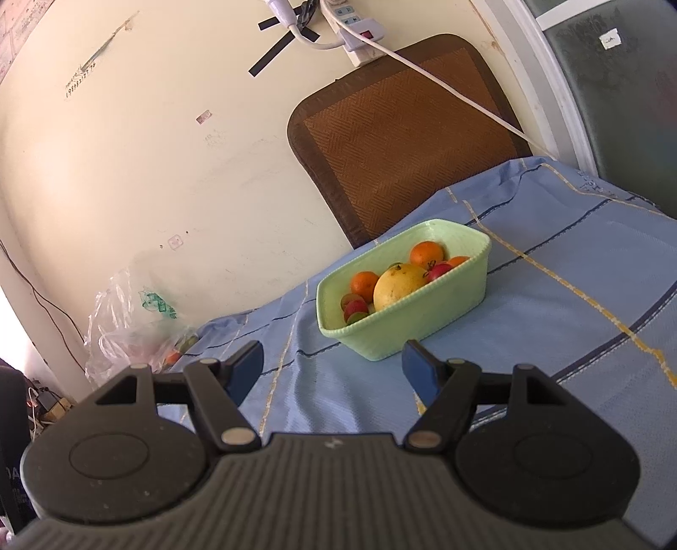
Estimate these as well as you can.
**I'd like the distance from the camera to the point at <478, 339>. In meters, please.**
Roughly 0.24 meters

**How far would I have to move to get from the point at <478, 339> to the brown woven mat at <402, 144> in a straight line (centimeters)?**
Roughly 38 centimeters

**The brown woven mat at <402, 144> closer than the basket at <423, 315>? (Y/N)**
N

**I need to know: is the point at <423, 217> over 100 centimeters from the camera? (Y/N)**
N

